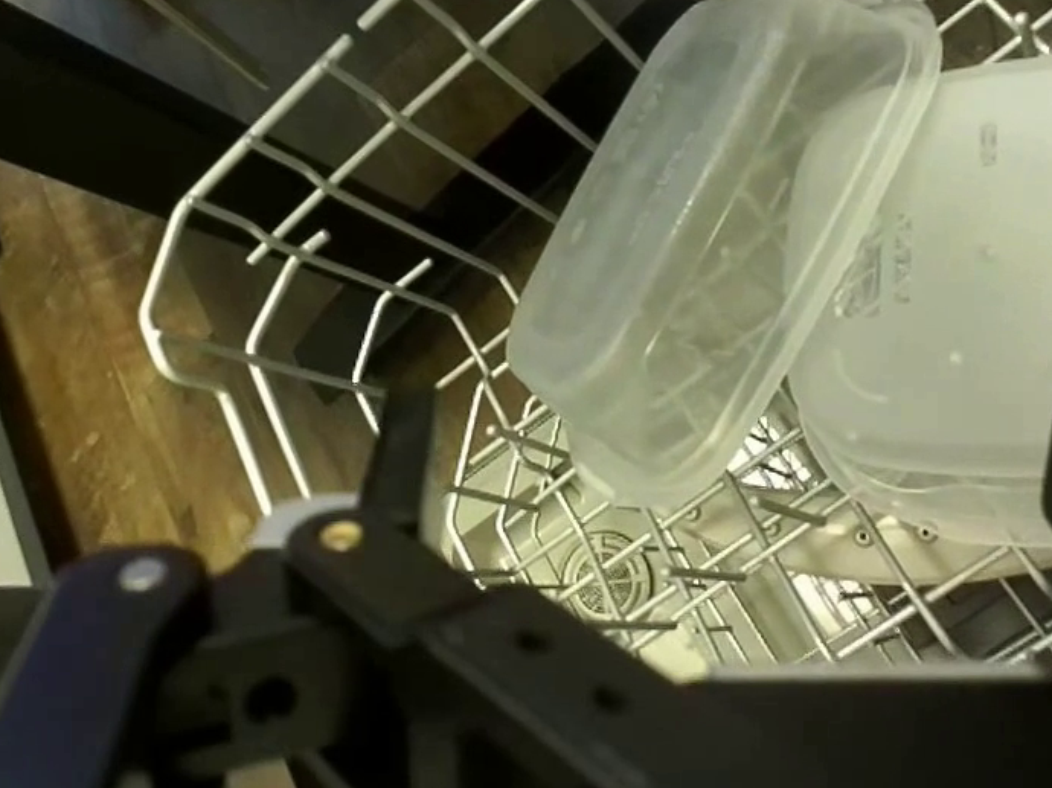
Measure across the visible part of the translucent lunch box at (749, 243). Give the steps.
True span ≈ 10.9 cm
Opposite edges: (592, 157), (835, 291)
Span in pixels = √((835 − 592)² + (291 − 157)²) = 277 px
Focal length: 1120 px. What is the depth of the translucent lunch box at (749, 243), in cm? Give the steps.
Distance = focal length × true span / span in pixels = 1120 × 10.9 / 277 = 44.1 cm
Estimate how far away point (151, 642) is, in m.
0.099
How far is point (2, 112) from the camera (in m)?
0.685
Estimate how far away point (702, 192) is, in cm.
40.0
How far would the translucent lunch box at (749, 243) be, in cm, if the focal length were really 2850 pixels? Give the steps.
Distance = focal length × true span / span in pixels = 2850 × 10.9 / 277 = 112.1 cm
